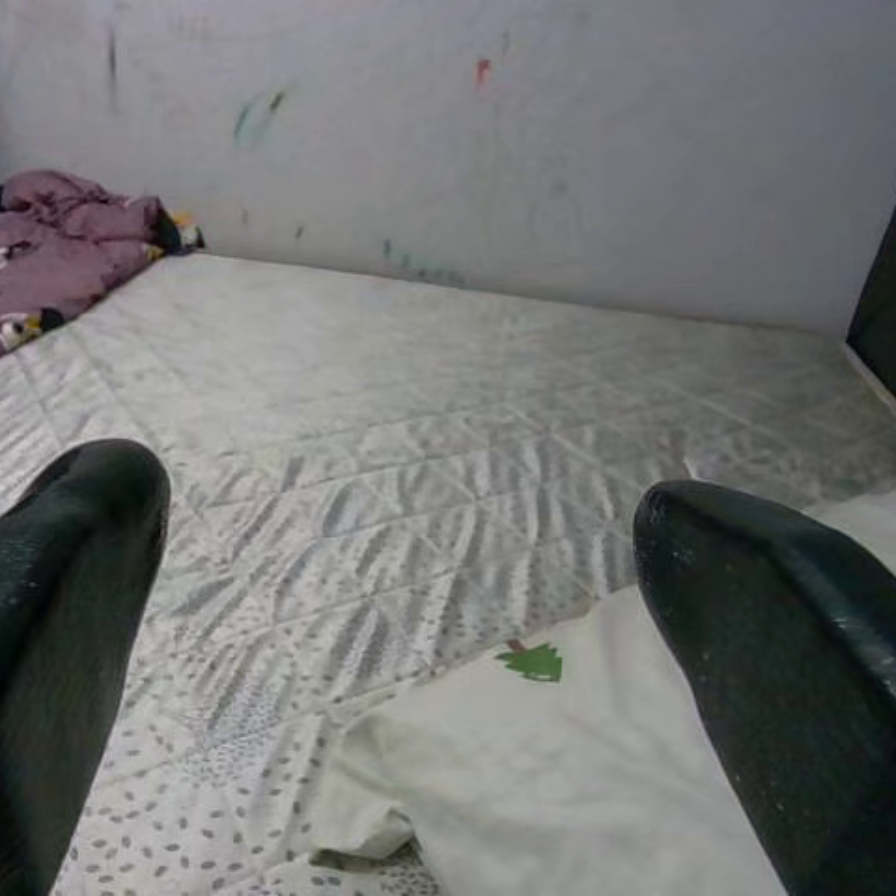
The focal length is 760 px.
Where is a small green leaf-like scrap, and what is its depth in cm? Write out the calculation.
Pixel: (536, 663)
Edges: (506, 663), (562, 663)
Span in the image = 562 − 506 = 56 px
Real span ≈ 3.5 cm
Distance from the camera = focal length × real span ÷ span in the image = 760 × 3.5 ÷ 56 = 47.5 cm
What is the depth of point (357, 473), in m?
0.880
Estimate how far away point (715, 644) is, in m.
0.082
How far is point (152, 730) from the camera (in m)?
0.560
